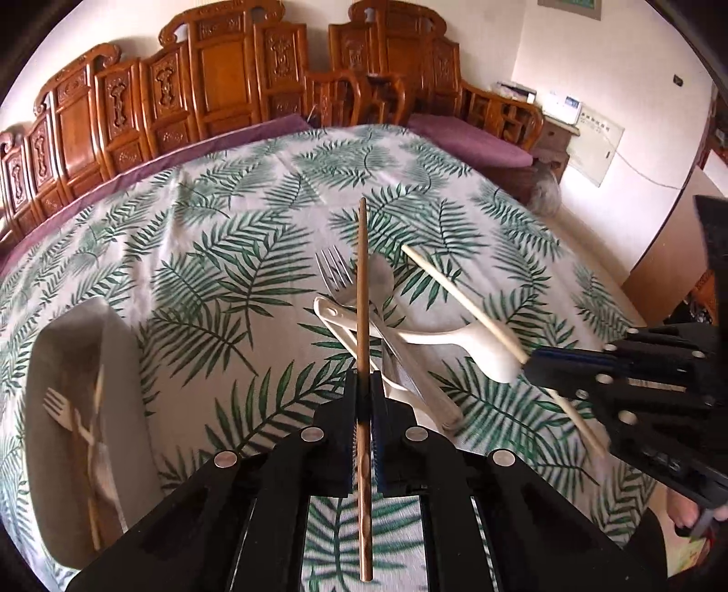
camera-to-point (326, 265) distance	0.255 m.
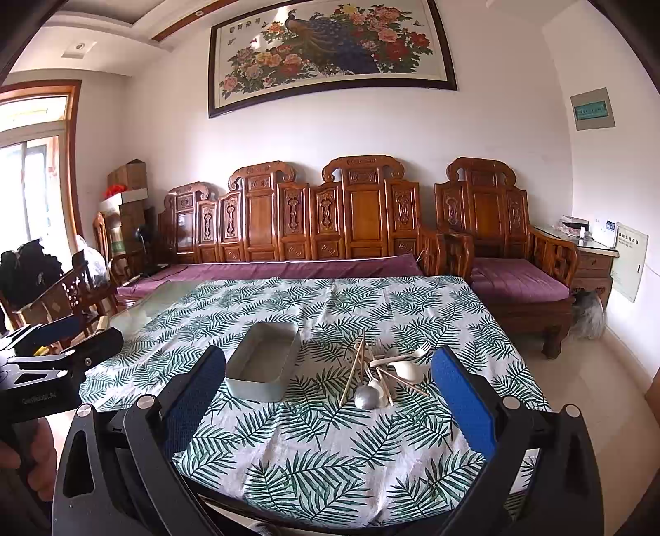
camera-to-point (223, 167) distance	1.661 m.
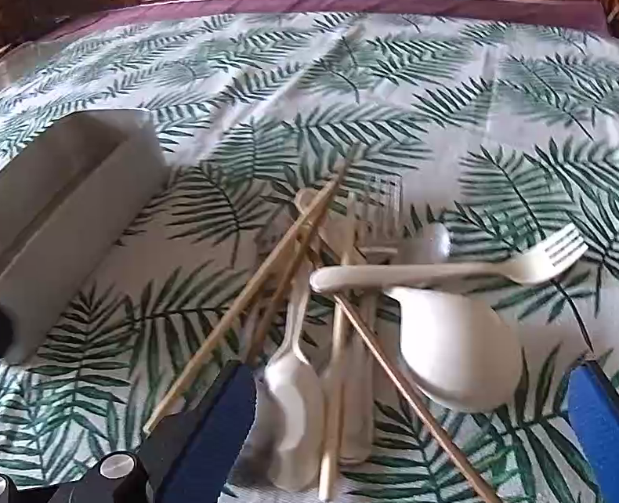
camera-to-point (137, 273) distance	0.297 m.
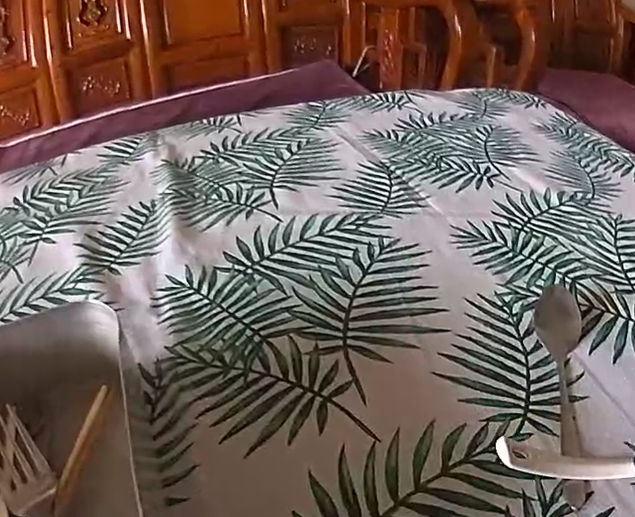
camera-to-point (548, 48) distance	0.759 m.
